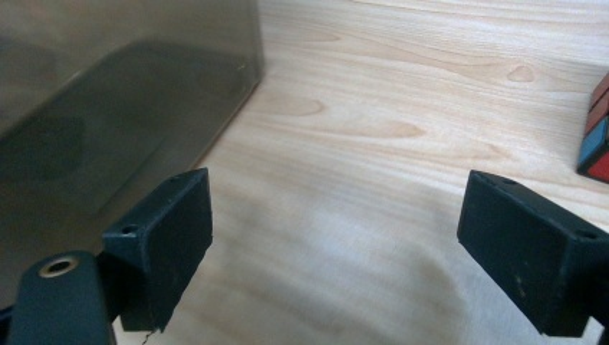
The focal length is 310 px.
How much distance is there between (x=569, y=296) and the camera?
0.206ft

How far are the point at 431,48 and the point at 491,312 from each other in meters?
0.147

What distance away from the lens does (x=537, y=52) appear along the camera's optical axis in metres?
0.172

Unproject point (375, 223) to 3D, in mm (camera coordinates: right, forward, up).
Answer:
(28, 122, -20)

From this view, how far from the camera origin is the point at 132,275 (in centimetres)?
6.2

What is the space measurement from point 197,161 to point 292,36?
0.367ft

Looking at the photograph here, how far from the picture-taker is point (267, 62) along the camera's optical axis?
0.636 feet

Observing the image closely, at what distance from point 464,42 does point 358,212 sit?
13.3 cm

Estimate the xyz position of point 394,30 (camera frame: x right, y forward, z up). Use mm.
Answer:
(58, 200, 91)

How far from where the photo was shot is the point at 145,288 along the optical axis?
6.3 centimetres

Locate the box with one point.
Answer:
[108,108]

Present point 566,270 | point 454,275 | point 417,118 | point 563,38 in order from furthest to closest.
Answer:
point 563,38 → point 417,118 → point 454,275 → point 566,270

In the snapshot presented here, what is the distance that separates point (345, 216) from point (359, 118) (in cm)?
5.5

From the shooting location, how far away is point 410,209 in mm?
124

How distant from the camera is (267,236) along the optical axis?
12.4 cm

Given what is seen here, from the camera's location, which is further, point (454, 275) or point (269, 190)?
point (269, 190)

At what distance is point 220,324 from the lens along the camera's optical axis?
10.6 cm

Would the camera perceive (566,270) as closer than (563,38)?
Yes
